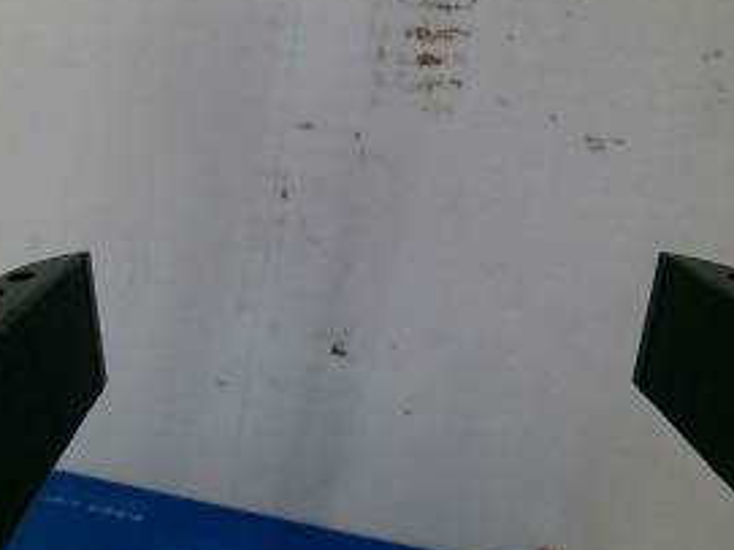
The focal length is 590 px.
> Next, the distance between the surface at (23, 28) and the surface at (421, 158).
about 19.6 centimetres
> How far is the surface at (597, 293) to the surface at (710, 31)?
about 11.9 centimetres
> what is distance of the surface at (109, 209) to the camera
about 26.8 centimetres
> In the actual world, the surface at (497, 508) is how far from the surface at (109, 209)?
about 22.7 centimetres
